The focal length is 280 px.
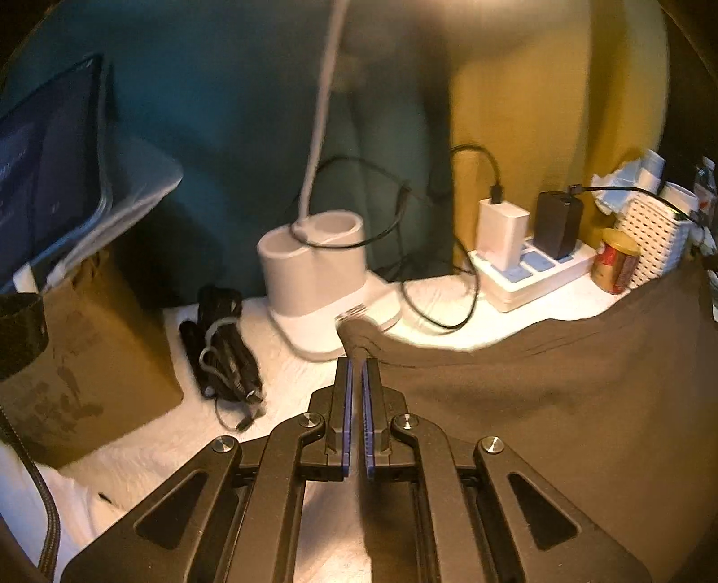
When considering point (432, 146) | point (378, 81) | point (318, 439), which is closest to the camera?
point (318, 439)

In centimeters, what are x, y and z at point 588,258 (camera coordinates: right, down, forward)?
(27.2, -4.4, 23.7)

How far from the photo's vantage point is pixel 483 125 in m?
0.183

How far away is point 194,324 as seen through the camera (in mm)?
214

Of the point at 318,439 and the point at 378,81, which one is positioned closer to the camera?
the point at 318,439

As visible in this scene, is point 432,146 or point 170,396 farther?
point 432,146

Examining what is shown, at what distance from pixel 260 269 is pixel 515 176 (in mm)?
258

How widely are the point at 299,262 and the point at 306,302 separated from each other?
36 millimetres

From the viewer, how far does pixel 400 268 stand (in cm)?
27.5

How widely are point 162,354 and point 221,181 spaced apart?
0.144 metres

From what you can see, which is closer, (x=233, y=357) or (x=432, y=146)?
(x=233, y=357)

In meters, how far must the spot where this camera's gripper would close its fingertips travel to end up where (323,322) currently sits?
0.093

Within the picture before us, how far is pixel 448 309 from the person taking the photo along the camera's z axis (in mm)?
235

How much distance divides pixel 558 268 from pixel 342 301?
0.724 feet

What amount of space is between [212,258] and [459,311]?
22.7 cm

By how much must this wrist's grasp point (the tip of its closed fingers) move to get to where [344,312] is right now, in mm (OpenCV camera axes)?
(-10, -22, 94)

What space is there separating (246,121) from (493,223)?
8.63 inches

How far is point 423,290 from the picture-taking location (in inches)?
10.20

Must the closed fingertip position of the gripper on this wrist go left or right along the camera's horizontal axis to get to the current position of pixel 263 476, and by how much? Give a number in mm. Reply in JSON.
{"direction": "left", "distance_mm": 22}

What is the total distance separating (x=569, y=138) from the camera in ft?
0.589

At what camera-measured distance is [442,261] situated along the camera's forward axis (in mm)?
274

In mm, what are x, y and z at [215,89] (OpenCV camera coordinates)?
(-98, -143, 131)

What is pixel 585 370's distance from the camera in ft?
0.521

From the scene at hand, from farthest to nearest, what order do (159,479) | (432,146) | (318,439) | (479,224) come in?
(479,224)
(432,146)
(159,479)
(318,439)

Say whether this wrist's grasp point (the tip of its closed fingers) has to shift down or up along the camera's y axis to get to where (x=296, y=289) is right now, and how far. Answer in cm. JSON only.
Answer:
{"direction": "up", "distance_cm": 4.0}

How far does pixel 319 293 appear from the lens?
22.0 cm

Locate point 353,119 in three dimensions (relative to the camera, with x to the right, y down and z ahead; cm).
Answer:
(-0.3, -13.1, 17.3)
